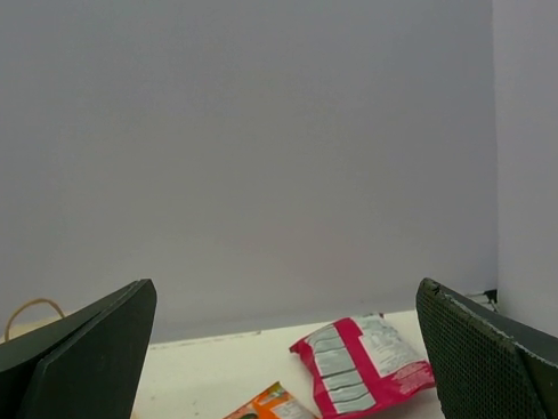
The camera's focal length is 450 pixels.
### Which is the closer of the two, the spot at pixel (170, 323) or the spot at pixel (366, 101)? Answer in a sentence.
Out of the spot at pixel (170, 323) and the spot at pixel (366, 101), closest to the camera is the spot at pixel (366, 101).

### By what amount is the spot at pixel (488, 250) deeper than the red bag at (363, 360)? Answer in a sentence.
The camera's distance to the spot at pixel (488, 250) is greater than its distance to the red bag at (363, 360) by 16.6 cm.

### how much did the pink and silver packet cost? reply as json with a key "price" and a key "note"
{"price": null, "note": "can't tell the price from the photo"}

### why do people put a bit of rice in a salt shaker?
the rice soaks up moisture so the salt doesn't clump.

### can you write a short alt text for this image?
a gripper's view of packaged items on a white surface by a blank wall.

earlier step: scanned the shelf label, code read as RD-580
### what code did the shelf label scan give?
the shelf label code was RD-580.

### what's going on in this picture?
two dark gripper fingers frame a white surface with a couple of colorful packages on it, in front of a plain pale grey wall.

